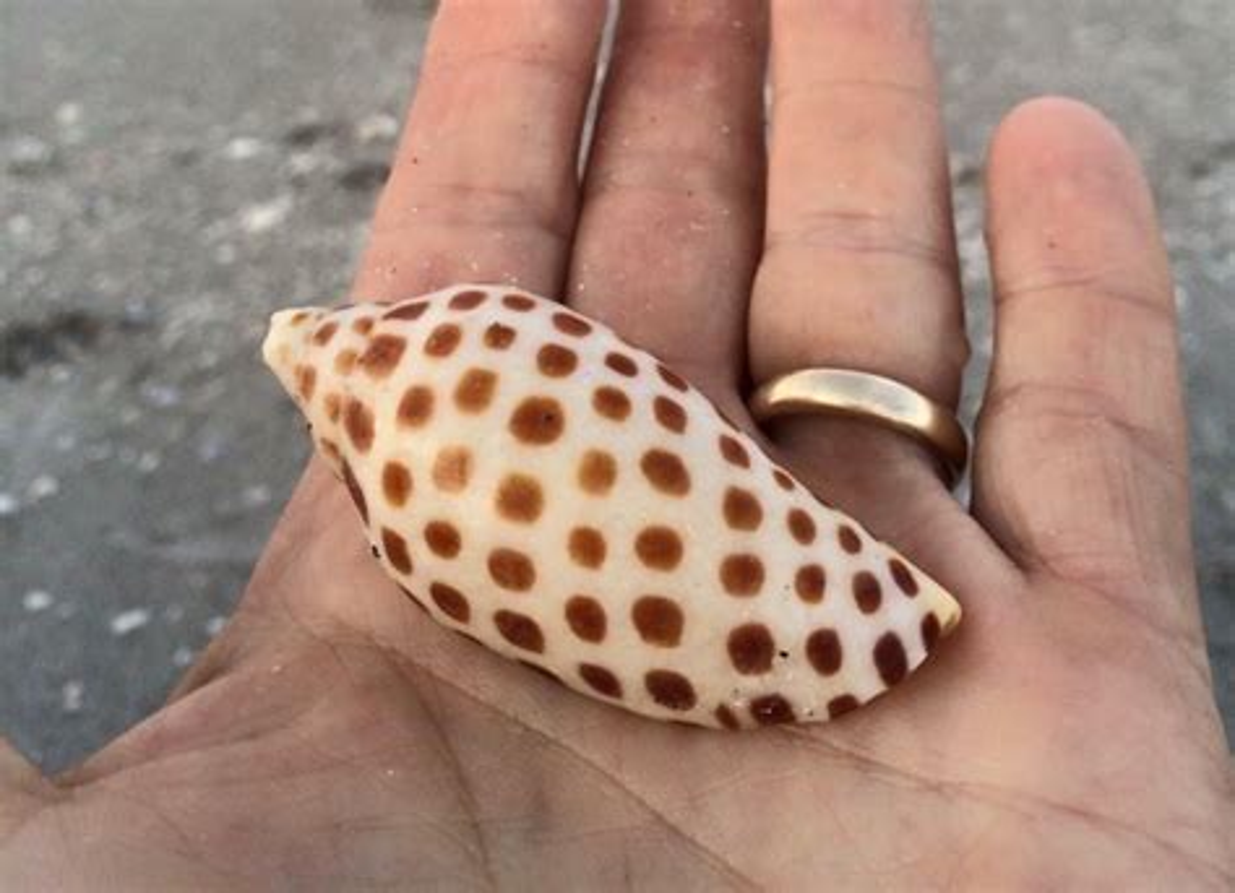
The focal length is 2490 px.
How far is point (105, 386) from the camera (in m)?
0.344
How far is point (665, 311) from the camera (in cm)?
27.4
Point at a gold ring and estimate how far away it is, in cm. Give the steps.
Position in the image: (868, 407)
Endpoints: (769, 381), (967, 438)
Size in the image = sqrt((967 - 769)^2 + (438 - 381)^2) = 206 px
Real size: about 2.2 cm
Distance = focal length * real size / size in the image = 2490 * 2.2 / 206 = 26.6 cm
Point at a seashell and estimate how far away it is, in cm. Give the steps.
Position in the image: (597, 511)
Endpoints: (274, 329), (900, 678)
Size in the image = sqrt((900 - 274)^2 + (678 - 329)^2) = 717 px
Real size: about 6.7 cm
Distance = focal length * real size / size in the image = 2490 * 6.7 / 717 = 23.3 cm
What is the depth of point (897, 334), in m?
0.268
